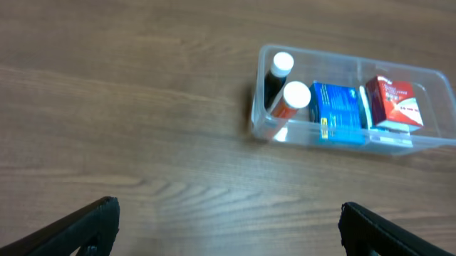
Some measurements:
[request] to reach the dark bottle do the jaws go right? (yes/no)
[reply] Yes
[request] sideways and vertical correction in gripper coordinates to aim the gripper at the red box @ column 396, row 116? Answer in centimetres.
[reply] 26.6 cm right, 7.0 cm down
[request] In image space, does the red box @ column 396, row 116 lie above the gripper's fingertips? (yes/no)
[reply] Yes
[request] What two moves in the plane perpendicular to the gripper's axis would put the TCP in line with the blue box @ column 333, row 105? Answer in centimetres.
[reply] 18.2 cm right, 6.9 cm down
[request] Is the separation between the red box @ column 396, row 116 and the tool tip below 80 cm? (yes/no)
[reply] Yes
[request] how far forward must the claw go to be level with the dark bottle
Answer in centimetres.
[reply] Approx. 25.9 cm
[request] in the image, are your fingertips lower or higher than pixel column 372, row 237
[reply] Higher
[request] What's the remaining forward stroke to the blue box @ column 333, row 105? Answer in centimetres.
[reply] Approx. 30.9 cm
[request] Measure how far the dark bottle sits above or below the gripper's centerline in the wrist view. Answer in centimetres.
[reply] 0.1 cm up
